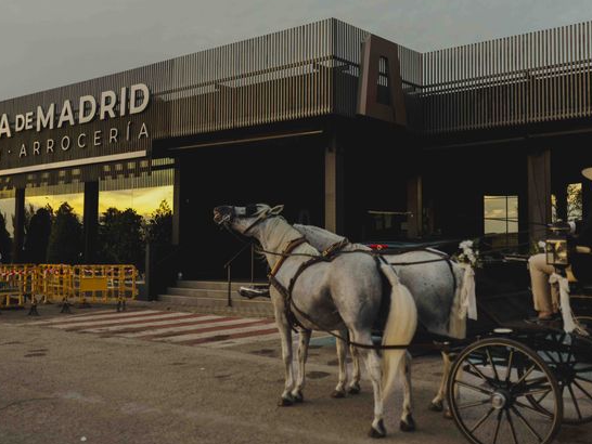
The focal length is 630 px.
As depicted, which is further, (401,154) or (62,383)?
(401,154)

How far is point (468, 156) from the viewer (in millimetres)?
21696

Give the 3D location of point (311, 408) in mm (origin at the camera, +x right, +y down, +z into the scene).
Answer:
(158, 1893, 6470)

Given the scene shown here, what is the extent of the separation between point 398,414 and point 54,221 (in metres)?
24.0

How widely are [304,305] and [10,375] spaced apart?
4.47 meters

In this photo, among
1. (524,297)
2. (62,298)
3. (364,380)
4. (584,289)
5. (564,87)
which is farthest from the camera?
(62,298)

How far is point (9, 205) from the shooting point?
33.7 meters

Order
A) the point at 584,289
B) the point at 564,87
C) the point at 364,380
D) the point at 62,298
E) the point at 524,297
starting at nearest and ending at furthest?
the point at 584,289, the point at 524,297, the point at 364,380, the point at 564,87, the point at 62,298

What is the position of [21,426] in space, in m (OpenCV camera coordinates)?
(-2.49, 1.85, 5.75)

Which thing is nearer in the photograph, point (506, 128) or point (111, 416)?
point (111, 416)

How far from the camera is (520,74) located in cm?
1692

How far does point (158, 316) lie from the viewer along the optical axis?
1561 centimetres

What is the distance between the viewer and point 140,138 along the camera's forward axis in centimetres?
2122

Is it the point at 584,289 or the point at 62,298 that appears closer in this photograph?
the point at 584,289

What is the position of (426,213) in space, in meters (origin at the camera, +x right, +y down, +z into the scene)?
(4.92, -0.31, 23.97)

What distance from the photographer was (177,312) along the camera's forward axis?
16.7 metres

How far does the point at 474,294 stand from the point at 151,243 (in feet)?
57.9

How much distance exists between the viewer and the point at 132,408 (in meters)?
6.45

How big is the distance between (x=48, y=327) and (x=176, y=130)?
8.47 meters

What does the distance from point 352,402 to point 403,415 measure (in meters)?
1.09

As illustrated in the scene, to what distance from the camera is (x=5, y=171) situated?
87.0 feet

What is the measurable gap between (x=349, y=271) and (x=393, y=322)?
1.95 ft

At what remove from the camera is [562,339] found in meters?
5.31
